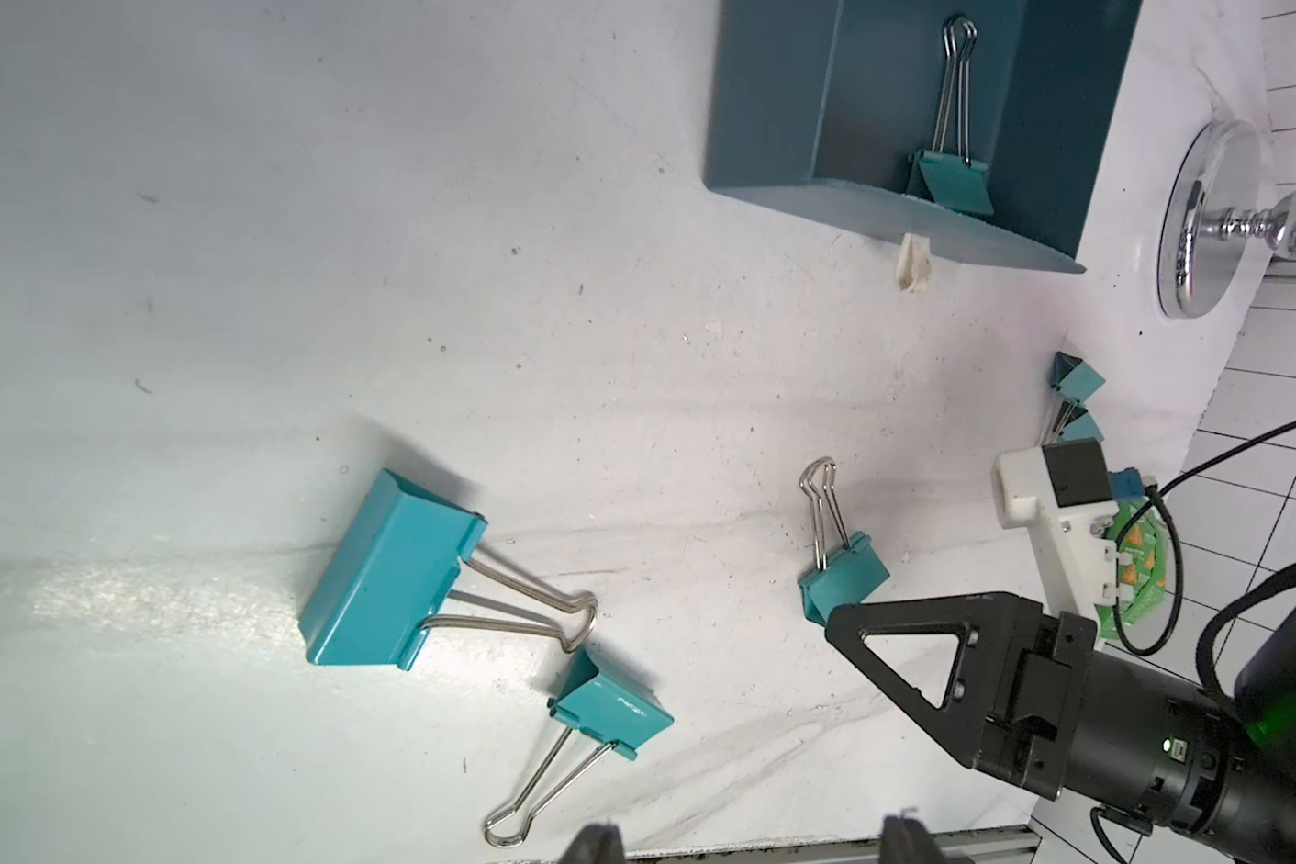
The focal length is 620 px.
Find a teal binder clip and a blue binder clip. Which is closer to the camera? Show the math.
Teal binder clip: pixel (414, 536), depth ≈ 18.3 cm
Blue binder clip: pixel (597, 705), depth ≈ 25.2 cm
Compare the depths: 18.3 < 25.2
Closer to the camera: teal binder clip
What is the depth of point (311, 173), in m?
0.16
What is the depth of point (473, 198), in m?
0.18
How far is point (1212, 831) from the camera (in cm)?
21.7
